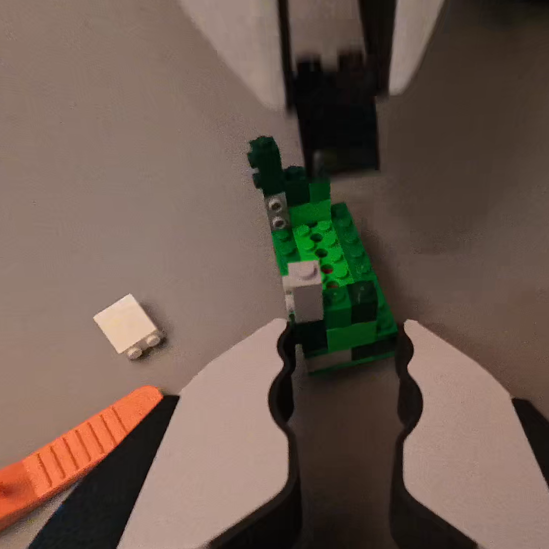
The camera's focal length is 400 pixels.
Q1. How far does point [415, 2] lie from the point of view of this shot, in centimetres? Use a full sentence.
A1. In this image, the depth of point [415, 2] is roughly 7.6 centimetres.

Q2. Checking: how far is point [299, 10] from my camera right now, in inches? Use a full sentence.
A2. The distance between the lens and point [299, 10] is 10.4 inches.

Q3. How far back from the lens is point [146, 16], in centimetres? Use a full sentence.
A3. The distance between the lens and point [146, 16] is 27.3 centimetres.

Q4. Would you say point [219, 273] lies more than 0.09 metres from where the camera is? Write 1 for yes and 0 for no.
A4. 1

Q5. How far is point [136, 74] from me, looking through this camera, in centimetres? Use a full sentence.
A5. Point [136, 74] is at a depth of 24.8 centimetres.

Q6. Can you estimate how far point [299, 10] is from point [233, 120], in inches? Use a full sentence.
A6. The segment joining point [233, 120] and point [299, 10] has a length of 3.5 inches.

